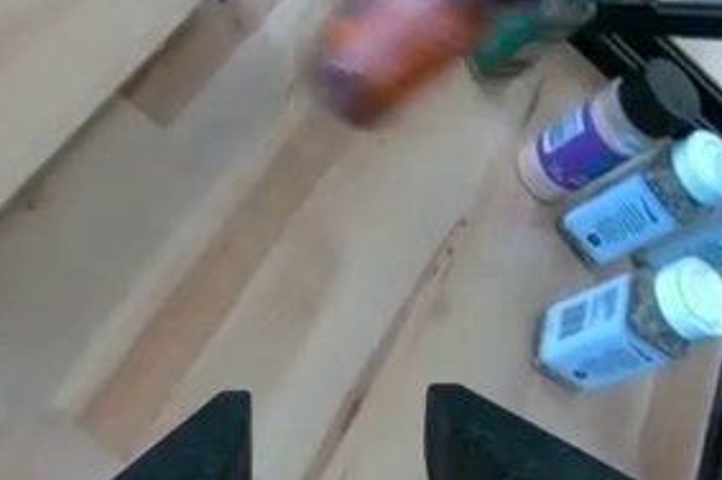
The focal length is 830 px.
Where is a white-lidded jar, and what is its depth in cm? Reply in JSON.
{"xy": [687, 182], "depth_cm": 48.8}
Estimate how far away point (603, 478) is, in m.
0.07
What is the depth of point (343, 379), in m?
0.45
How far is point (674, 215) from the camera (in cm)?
50.6
